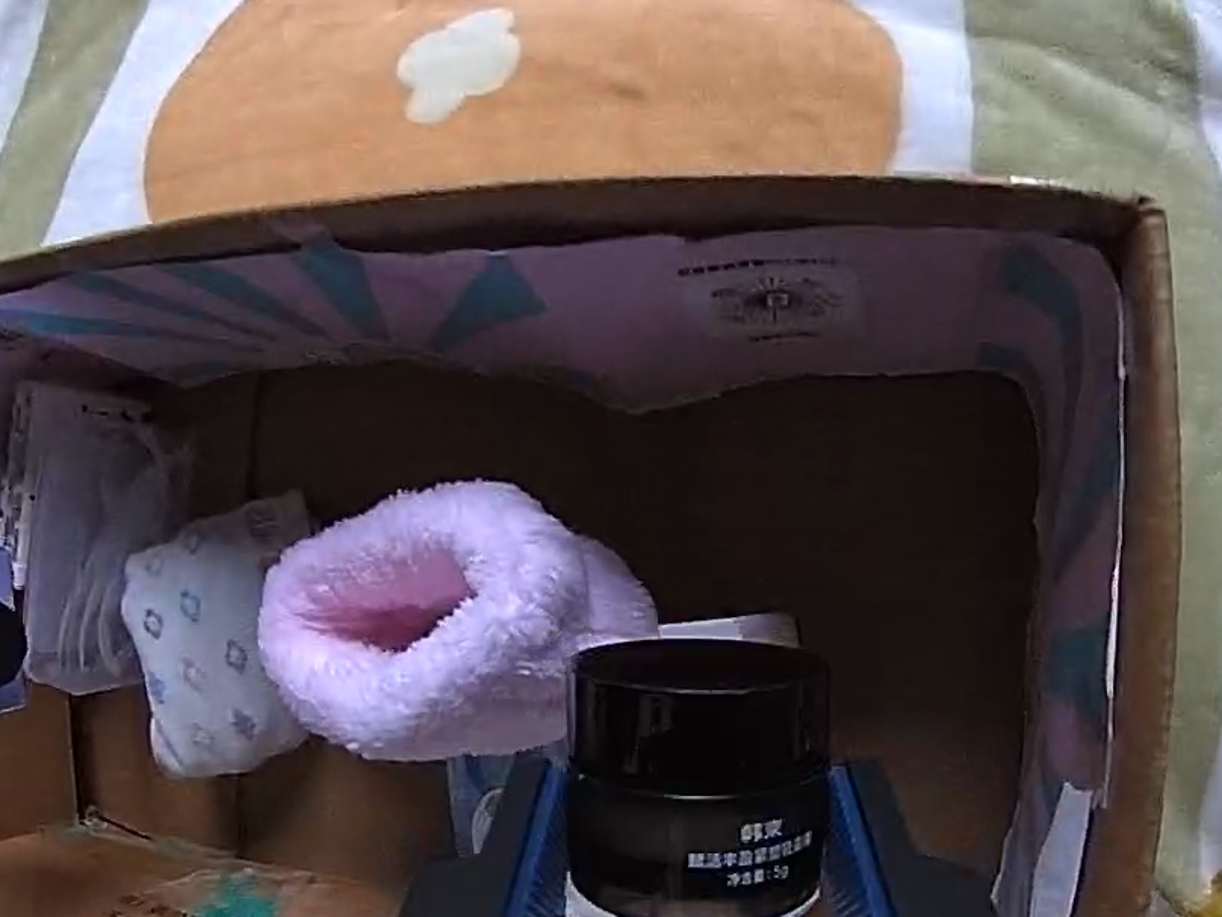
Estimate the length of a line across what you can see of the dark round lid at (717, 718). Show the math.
True size ≈ 3.1 cm
Endpoints: (570, 718), (828, 718)
Size in the image = 828 - 570 = 258 px
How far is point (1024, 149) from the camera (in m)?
0.22
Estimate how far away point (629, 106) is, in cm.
24.7
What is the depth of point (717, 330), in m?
0.17
